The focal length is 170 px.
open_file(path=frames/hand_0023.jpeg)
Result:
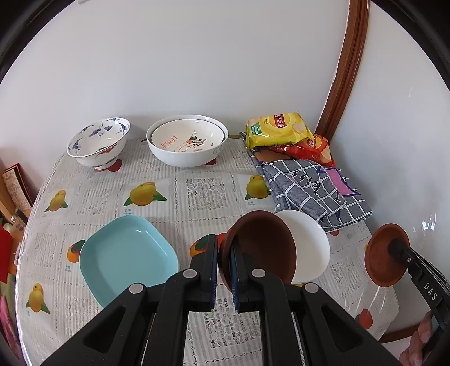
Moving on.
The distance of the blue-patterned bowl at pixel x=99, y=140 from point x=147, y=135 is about 18.3 cm.
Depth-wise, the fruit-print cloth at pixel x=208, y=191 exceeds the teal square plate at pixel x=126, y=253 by 12.2 cm.
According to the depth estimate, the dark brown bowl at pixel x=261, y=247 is 13.3 cm from the camera.
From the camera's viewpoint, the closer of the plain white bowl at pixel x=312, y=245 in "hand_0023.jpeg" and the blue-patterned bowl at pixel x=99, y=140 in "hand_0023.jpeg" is the plain white bowl.
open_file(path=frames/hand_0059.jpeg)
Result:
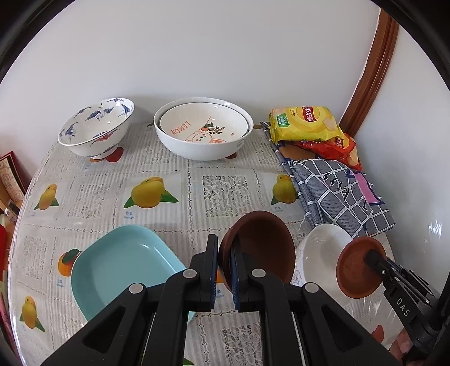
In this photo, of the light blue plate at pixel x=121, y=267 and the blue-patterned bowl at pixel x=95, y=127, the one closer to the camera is the light blue plate.
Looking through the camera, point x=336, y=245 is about 21.5 cm away.
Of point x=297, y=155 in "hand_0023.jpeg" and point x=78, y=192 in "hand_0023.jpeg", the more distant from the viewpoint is point x=297, y=155 in "hand_0023.jpeg".
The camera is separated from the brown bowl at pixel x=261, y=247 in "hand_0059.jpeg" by 13.2 cm.
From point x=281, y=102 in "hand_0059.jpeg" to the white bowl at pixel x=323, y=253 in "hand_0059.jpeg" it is 41.3 cm.
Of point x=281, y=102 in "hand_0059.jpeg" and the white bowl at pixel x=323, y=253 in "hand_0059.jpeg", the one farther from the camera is point x=281, y=102 in "hand_0059.jpeg".
